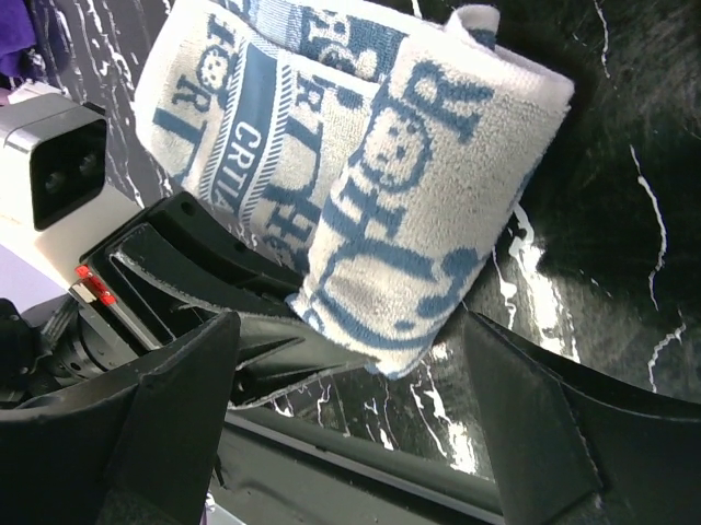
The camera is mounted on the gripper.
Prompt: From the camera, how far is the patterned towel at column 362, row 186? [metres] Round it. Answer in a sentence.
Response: That's 0.15m.

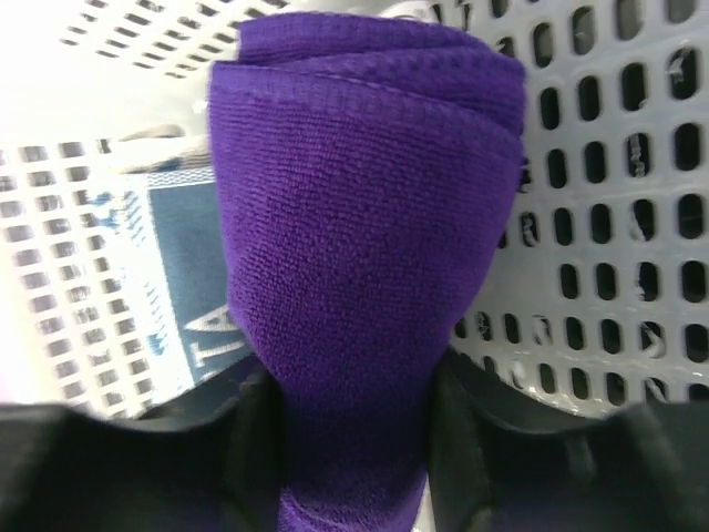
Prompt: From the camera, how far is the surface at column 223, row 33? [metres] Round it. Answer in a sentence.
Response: That's 0.16m.

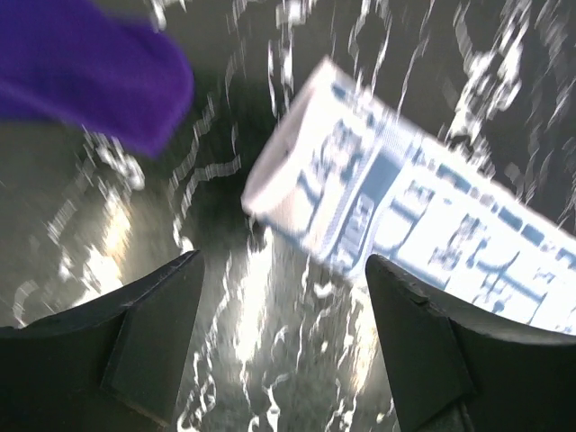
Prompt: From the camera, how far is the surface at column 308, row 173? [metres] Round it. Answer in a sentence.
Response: That's 0.24m.

